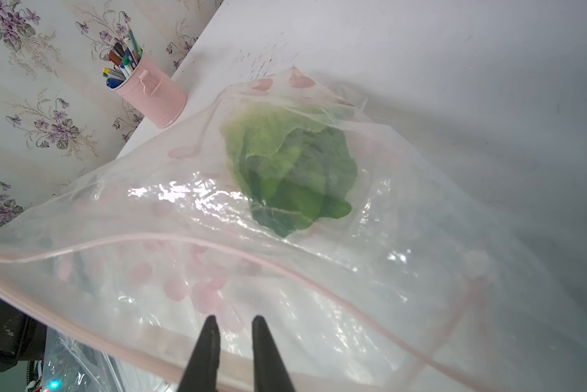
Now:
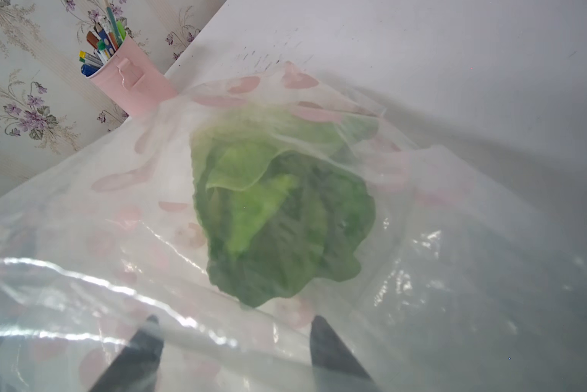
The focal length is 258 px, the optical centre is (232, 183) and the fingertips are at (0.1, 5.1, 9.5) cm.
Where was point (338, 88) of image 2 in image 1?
[330, 86]
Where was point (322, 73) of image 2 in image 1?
[315, 72]
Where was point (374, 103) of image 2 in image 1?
[358, 95]
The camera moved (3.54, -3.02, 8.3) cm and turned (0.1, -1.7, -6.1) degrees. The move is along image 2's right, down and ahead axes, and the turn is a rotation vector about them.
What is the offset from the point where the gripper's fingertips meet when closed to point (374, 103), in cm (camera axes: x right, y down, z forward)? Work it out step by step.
Same point in image 1: (358, 95)
Lens distortion: small
With the camera's turn undone = (358, 95) rotated by (-0.1, 1.7, 6.1) degrees = (376, 109)
Parallax in y = 109 - 103 = 6 px, too small to triangulate
Estimated depth ≈ 22.9 cm
Right of the camera ≈ 12.7 cm
Down from the camera ≈ -6.7 cm
Offset = (right, down, depth) - fingertips = (12.7, -6.7, 22.9) - (0.1, 5.1, 9.5) = (12.6, -11.8, 13.4) cm
Would closing now pinch that exact spot? no
